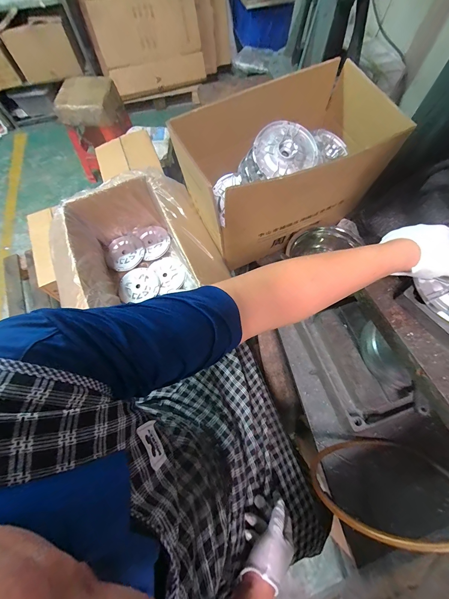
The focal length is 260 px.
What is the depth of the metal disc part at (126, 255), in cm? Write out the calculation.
Edges: (126, 234), (126, 272)
Real size ≈ 13.2 cm
Size in pixels = 272 - 234 = 38 px
Depth = focal length * real size / size in pixels = 260 * 13.2 / 38 = 90.3 cm
